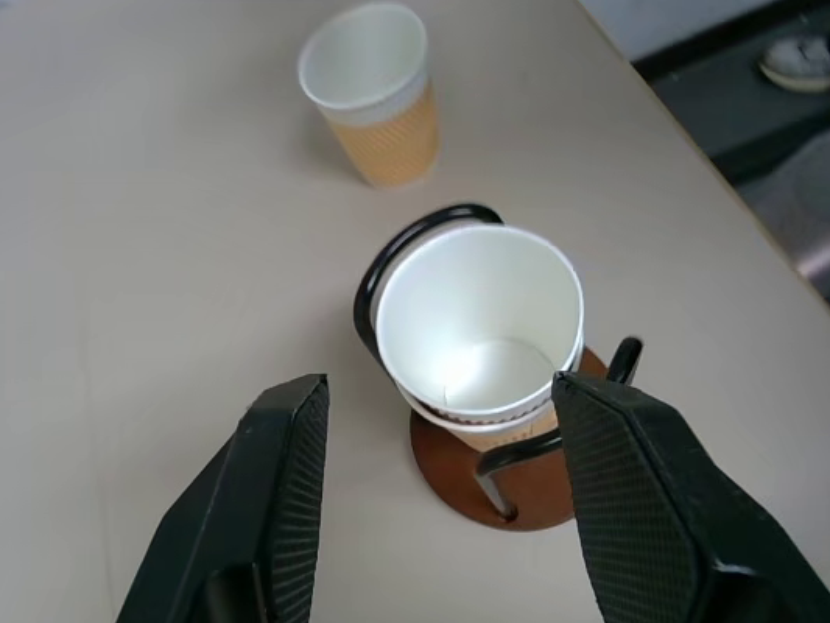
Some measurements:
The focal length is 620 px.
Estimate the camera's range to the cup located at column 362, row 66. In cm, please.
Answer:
roughly 34.3cm
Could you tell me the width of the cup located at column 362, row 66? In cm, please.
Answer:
roughly 6.1cm
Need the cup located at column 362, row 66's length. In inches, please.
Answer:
roughly 3.9in
